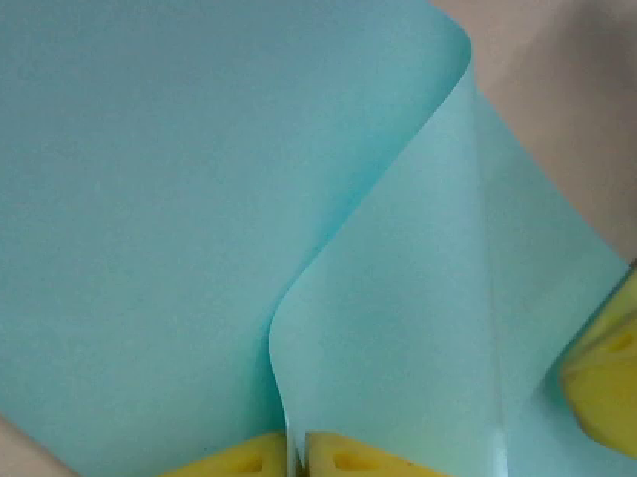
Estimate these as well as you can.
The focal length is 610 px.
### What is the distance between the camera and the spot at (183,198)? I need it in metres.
Depth: 0.091 metres.

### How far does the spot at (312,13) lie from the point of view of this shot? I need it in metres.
0.105 metres.

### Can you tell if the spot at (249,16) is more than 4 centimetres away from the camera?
Yep.

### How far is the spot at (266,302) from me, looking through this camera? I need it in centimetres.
Estimated at 9.7 centimetres.

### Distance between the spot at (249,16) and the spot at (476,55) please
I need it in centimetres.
About 5.0 centimetres apart.

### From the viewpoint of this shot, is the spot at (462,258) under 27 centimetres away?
Yep.

